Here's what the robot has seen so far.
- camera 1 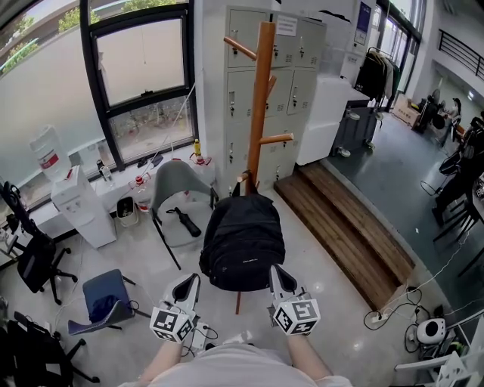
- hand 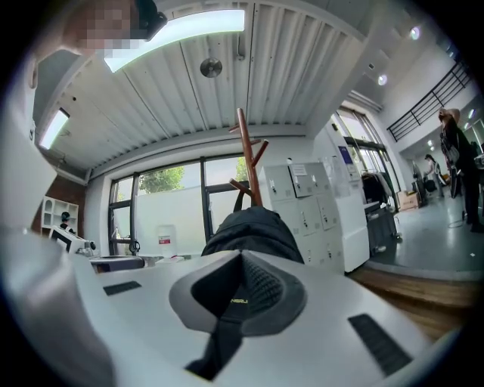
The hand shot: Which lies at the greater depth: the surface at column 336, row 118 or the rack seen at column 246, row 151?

the surface at column 336, row 118

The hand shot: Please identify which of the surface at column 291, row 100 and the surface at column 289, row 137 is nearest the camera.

the surface at column 291, row 100

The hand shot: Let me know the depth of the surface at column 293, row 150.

1.99 meters

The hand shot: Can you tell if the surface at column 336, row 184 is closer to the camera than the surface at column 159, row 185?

yes

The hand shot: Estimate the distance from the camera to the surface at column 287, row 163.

1.45 meters

